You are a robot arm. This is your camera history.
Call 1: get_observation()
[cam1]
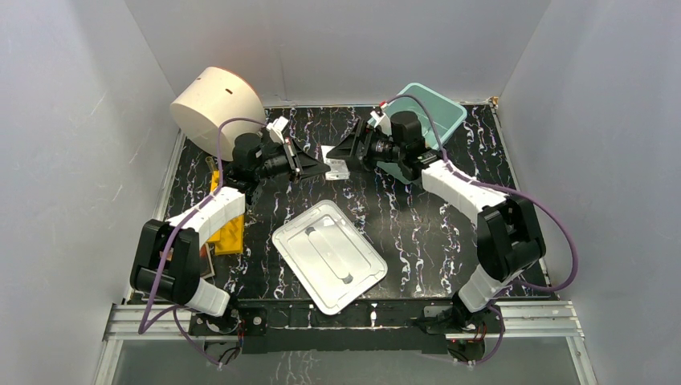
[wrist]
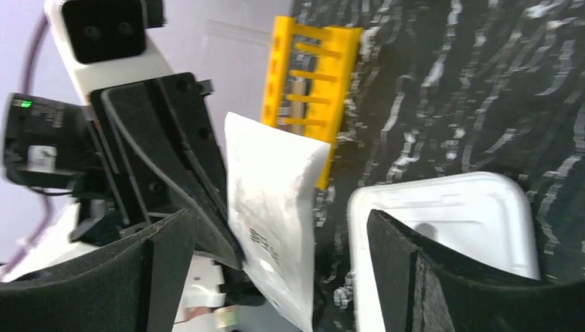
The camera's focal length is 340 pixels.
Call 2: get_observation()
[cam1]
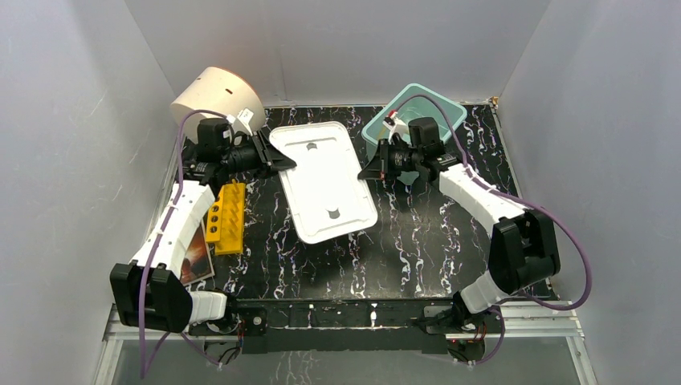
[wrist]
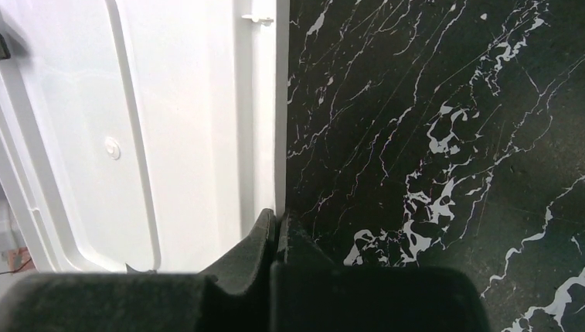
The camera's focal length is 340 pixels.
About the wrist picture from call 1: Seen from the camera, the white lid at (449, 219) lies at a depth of 31 cm.
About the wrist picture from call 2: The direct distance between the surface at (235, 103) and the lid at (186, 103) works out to 3 cm.
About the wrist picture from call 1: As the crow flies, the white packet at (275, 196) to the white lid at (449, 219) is 24 cm.
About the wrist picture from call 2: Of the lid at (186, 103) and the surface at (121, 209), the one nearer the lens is the lid at (186, 103).
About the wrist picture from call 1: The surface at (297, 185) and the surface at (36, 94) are 66 cm apart.
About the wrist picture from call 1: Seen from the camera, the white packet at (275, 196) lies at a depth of 13 cm.
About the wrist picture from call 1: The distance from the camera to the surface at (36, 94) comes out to 59 cm.
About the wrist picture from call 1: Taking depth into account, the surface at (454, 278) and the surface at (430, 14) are 34 cm apart.
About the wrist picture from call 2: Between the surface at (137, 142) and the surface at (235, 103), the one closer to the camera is the surface at (235, 103).
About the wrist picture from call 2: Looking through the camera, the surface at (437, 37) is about 28 cm away.
